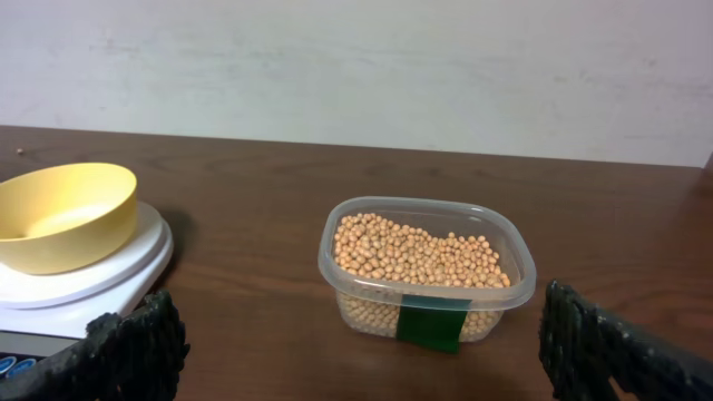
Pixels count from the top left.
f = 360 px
Operator: What distance is the scale seen at column 106, row 273 from the camera at?
A: 58.6 cm
B: 28.9 cm
Robot: B
Operator: For this image, determine the depth of the beans seen at column 414, row 250.
A: 94.3 cm
B: 53.6 cm
C: 17.3 cm
D: 30.5 cm
Robot: D
Operator: Need to know if the green label seen at column 432, row 326 is further from the camera than pixel column 124, row 374.
A: No
B: Yes
Robot: B
Operator: By how much does the camera's distance to the bowl seen at column 61, row 212 exceed its distance to pixel column 316, row 378?
A: 13.5 cm
B: 7.9 cm
C: 22.9 cm
D: 4.7 cm
Robot: B
Operator: which one is more distant pixel column 44, row 281 or pixel column 618, row 378
A: pixel column 44, row 281
B: pixel column 618, row 378
Robot: A
Operator: what is distance of pixel column 324, row 182 to the camera
A: 80.5 cm
B: 204.3 cm
C: 128.2 cm
D: 50.5 cm
Robot: D
